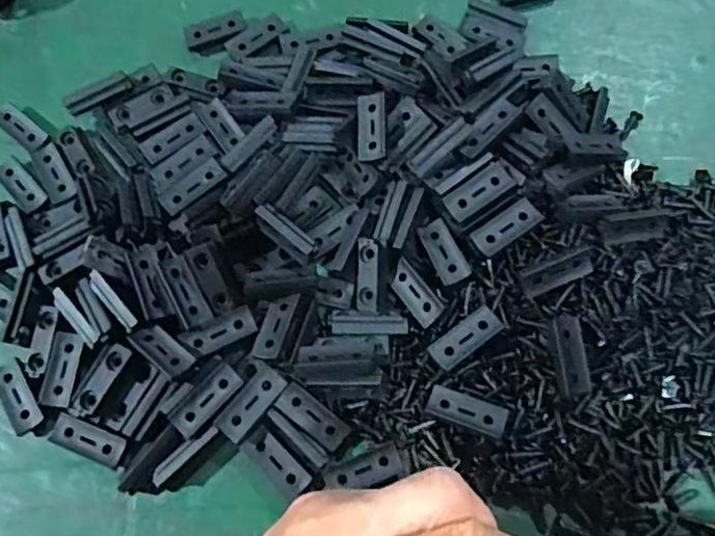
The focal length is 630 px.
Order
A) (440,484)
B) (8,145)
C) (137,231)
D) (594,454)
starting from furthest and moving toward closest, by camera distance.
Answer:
1. (8,145)
2. (137,231)
3. (594,454)
4. (440,484)

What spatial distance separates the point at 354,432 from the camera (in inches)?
11.28

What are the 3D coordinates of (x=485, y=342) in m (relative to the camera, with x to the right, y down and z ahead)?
(0.059, 0.034, 0.290)

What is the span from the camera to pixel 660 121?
34.6cm

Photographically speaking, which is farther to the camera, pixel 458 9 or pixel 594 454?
pixel 458 9

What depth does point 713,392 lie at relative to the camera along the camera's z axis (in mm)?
288

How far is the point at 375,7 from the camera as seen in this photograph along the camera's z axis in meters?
0.373

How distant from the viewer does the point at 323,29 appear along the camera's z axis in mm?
362

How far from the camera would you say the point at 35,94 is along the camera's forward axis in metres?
0.355

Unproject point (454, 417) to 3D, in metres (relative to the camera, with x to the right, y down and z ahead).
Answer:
(0.043, 0.066, 0.276)

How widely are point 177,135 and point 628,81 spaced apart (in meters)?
0.250

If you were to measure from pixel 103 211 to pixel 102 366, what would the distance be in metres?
0.075

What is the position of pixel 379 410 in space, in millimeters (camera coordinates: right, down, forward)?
(10, 66, 288)

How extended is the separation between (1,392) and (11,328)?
0.030 m

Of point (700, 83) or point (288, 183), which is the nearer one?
point (288, 183)

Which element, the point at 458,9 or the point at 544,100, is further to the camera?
the point at 458,9

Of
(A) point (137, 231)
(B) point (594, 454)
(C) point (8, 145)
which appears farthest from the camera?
(C) point (8, 145)

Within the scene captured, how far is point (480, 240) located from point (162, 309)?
0.500ft

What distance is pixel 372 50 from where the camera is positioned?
338mm

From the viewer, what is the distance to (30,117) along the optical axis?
1.148ft

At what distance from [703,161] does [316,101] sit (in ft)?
0.688

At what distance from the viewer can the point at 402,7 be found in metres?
0.373

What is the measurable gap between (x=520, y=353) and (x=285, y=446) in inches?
4.58
